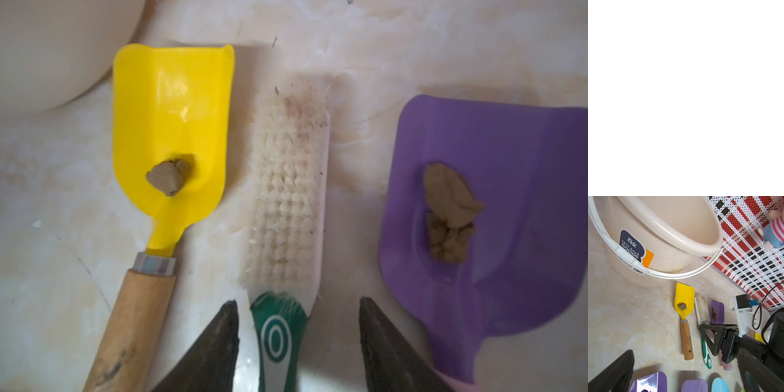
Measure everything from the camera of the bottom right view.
(1) Determine the vertical component, in the gripper camera image, of the purple blade at [649, 380]'s offset from the gripper's pointing line. In centimeters, please.
Solution: 13.5 cm down.
(2) How far to go forward till I'm level with the purple blade at [649, 380] in centimeters?
Solution: 4.8 cm.
(3) What lateral offset do the fingertips have to make up to be aligned with the purple blade at [649, 380] in centimeters?
Solution: 6.5 cm to the left.
